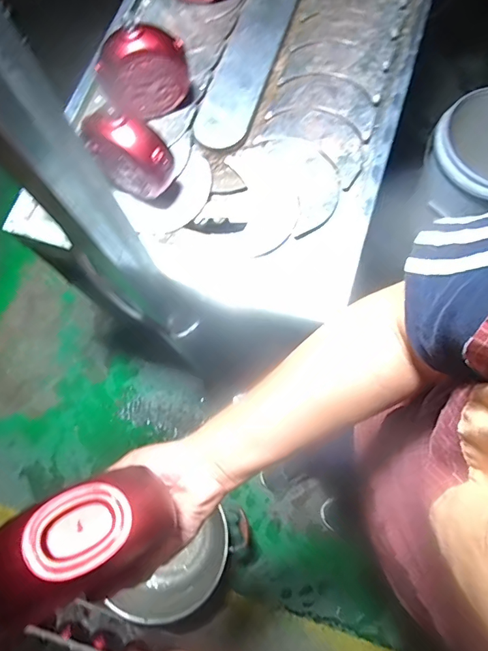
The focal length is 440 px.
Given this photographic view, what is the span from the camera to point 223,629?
1107 millimetres

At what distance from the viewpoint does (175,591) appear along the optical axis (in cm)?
108.7

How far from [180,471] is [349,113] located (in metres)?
0.648

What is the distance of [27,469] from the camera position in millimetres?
1251

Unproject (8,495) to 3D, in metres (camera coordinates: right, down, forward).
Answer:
(-0.653, 0.470, 1.231)

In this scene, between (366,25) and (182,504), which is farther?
(366,25)

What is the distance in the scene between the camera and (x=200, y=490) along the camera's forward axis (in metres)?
0.372

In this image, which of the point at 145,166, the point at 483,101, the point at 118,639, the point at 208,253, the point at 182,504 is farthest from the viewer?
the point at 483,101

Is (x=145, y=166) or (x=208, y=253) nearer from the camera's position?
(x=145, y=166)

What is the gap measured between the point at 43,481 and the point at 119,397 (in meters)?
0.301

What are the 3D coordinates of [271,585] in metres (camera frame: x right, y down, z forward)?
(0.072, 0.677, 1.159)

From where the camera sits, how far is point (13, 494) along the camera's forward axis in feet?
4.028

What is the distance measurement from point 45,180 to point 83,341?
1.070 m

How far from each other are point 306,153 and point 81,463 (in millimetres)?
1030

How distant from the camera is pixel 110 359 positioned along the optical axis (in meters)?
1.345

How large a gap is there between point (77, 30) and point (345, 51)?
1.526 metres

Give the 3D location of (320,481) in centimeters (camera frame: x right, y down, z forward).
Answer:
(21.1, 42.9, 122.6)

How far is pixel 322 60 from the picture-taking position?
2.551 feet

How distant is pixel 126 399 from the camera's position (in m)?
1.302

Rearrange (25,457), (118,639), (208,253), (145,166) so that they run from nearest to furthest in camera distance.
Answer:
(145,166)
(208,253)
(118,639)
(25,457)

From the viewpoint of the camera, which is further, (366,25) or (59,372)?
(59,372)

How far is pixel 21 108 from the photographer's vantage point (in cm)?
29.7

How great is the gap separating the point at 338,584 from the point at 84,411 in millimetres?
836
